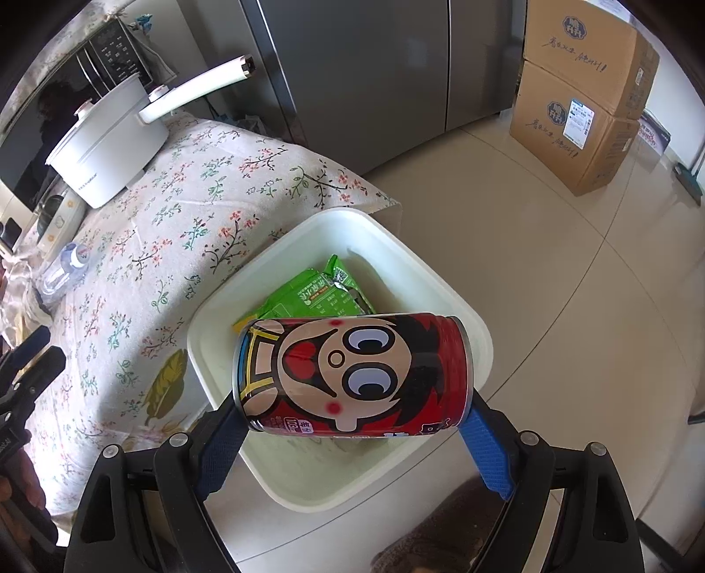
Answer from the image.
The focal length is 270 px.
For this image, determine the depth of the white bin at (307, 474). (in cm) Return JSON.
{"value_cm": 21.4}
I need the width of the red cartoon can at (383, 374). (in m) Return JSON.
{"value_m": 0.044}
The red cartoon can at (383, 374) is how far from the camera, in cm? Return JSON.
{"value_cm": 8.7}
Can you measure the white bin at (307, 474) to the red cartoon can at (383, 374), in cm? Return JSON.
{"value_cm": 18.9}
